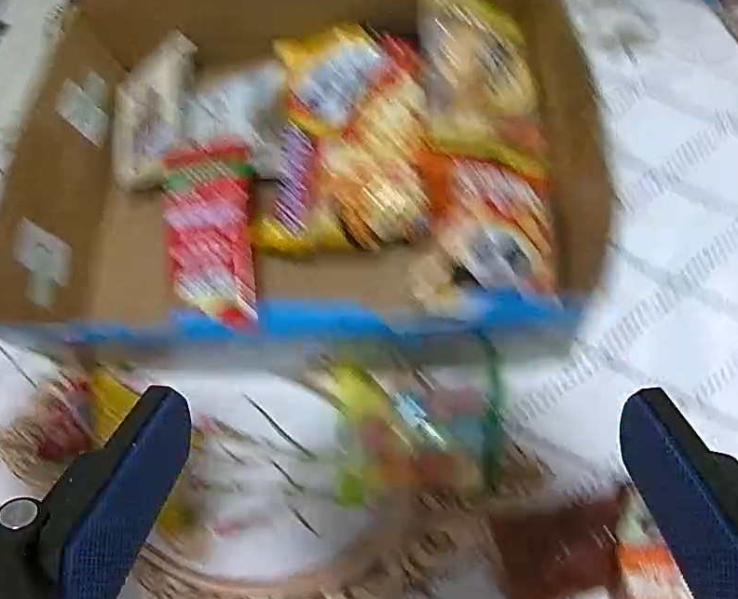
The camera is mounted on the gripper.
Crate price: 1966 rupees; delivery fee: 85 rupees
Please compute the straight-line distance between the point at (359, 141) and the cardboard box at (70, 179). Use a full sentence. -> The distance from the point at (359, 141) to the cardboard box at (70, 179) is 22 centimetres.
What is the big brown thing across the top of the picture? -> It is an open cardboard box.
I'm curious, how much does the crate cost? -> 1966 rupees
How far is pixel (714, 479) to the point at (409, 429)? Use a full sentence. -> Taking depth into account, pixel (714, 479) and the point at (409, 429) are 25 centimetres apart.
How far does the cardboard box at (70, 179) lie from the point of view of this shot? Use a full sentence. -> The distance from the camera to the cardboard box at (70, 179) is 38 centimetres.
If you measured from the camera, would the point at (557, 551) or the point at (359, 141) be closer? Use a full sentence. -> In the comparison between the point at (557, 551) and the point at (359, 141), the closer to the camera is the point at (557, 551).
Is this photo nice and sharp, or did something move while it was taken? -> It is quite blurry, with streaks that look like motion blur.
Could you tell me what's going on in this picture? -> Two dark blue gripper fingers are in front of an open container with colourful packets inside, and more colourful items lie on a white patterned surface nearby.
